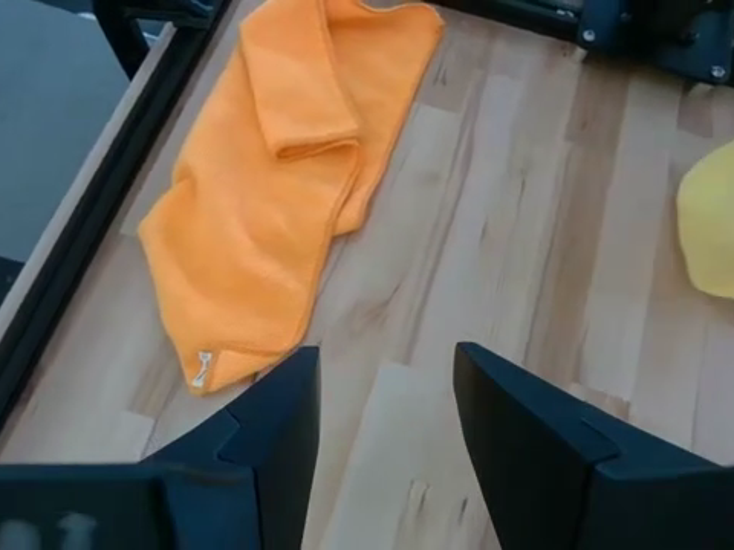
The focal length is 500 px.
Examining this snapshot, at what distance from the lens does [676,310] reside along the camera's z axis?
0.377 metres

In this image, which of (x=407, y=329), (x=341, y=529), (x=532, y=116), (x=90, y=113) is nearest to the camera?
(x=341, y=529)

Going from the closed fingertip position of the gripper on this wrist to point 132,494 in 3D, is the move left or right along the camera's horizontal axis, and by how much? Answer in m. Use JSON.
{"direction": "left", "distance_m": 0.021}

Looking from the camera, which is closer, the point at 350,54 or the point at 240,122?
the point at 240,122

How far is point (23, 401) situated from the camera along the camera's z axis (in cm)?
32.4

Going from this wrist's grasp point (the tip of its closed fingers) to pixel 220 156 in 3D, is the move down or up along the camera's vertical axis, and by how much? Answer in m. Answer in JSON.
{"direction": "up", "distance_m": 0.108}

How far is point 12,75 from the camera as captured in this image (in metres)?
1.352

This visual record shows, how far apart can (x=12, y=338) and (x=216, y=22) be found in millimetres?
308

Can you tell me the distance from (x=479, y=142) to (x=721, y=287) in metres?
0.209

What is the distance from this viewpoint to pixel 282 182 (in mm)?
374

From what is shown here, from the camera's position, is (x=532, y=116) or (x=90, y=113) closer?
(x=532, y=116)

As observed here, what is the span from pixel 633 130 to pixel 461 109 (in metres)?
0.145

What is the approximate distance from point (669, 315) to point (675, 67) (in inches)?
8.16

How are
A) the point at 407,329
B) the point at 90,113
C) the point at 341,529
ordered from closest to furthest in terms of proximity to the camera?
the point at 341,529
the point at 407,329
the point at 90,113

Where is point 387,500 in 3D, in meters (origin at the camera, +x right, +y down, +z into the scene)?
(0.013, 0.147, 0.322)

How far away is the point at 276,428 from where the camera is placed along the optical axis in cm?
6.6

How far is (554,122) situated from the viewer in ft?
1.388

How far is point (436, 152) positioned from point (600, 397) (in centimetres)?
22.1

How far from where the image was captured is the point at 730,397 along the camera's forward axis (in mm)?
359

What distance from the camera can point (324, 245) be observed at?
36.3 cm

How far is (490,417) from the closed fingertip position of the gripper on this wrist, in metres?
0.029

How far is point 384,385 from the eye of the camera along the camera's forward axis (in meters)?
0.345

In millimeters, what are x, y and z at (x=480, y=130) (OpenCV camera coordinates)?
(93, -119, 416)

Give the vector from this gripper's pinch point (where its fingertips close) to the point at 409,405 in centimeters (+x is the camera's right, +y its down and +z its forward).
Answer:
(2.4, 7.0, 23.3)

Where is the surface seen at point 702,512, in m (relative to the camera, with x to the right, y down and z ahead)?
(0.029, 0.020, 0.043)

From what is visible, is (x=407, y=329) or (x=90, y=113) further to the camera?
(x=90, y=113)

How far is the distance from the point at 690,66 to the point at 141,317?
478 mm
